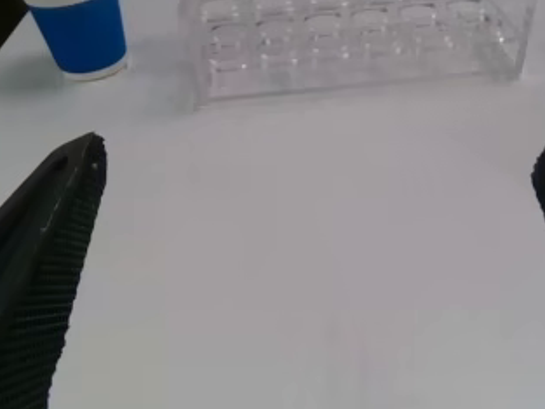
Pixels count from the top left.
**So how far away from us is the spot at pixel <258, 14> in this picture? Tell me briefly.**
Maybe 37.5 centimeters.

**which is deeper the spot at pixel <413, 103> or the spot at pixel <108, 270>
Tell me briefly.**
The spot at pixel <413, 103>.

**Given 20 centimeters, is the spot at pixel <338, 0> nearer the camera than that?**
no

